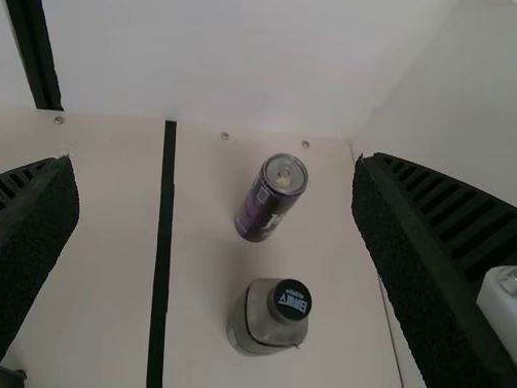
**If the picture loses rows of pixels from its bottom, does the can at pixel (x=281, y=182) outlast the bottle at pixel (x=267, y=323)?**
Yes.

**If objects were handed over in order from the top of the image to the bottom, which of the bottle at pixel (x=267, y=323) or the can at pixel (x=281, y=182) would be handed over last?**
The bottle.

